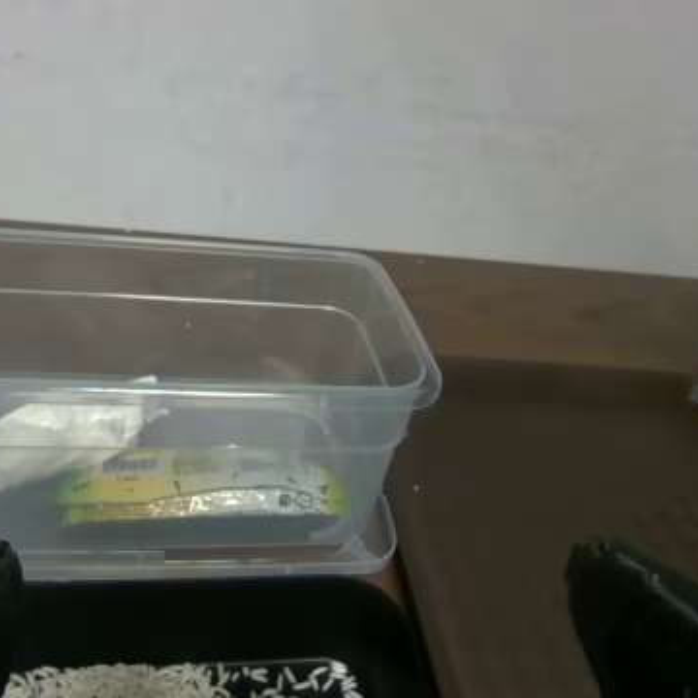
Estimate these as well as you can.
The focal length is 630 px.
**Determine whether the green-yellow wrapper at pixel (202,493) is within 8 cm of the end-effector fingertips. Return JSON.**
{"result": false}

